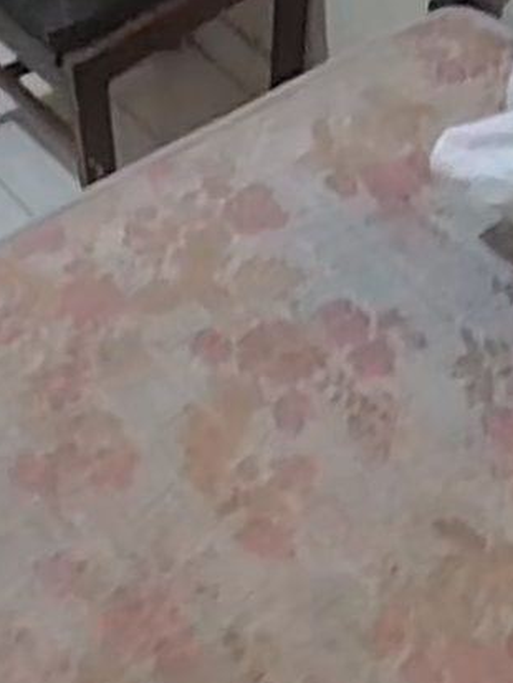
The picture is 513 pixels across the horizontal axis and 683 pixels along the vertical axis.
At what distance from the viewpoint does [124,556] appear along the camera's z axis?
1.031 metres

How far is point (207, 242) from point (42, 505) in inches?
15.04

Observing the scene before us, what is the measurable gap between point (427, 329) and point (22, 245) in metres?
0.467

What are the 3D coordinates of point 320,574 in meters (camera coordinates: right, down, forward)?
(0.060, 0.220, 1.021)

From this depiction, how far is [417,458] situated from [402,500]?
50mm

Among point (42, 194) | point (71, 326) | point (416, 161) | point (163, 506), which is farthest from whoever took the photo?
point (42, 194)

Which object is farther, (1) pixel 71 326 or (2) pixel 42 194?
(2) pixel 42 194

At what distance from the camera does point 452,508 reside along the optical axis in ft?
3.484

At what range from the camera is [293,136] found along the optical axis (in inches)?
54.34

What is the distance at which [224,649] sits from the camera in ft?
3.197

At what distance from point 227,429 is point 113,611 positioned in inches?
8.86

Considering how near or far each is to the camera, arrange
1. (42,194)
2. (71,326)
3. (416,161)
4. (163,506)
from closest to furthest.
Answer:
(163,506)
(71,326)
(416,161)
(42,194)

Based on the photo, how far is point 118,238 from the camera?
1280 millimetres

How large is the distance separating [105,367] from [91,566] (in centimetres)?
23.3

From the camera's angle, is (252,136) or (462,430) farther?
(252,136)

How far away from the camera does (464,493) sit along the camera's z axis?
1.072 m

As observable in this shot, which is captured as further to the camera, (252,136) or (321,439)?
(252,136)

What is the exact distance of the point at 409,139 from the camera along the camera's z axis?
1.375 meters

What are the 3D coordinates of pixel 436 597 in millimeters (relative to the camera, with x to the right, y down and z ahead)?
(167, 238, 1003)

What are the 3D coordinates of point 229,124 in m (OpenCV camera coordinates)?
(-0.033, -0.260, 1.374)

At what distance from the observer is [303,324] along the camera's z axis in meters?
1.208

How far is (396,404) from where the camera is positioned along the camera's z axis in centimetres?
113.1

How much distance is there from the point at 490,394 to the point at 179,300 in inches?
13.89
